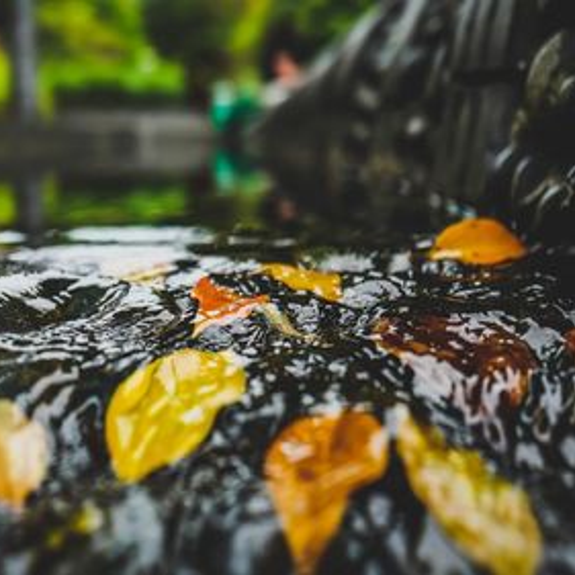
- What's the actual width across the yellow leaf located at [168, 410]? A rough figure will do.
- roughly 0.04 metres
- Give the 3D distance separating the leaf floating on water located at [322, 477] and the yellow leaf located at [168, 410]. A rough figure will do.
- roughly 0.07 metres
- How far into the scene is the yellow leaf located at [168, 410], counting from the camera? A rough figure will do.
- roughly 0.37 metres
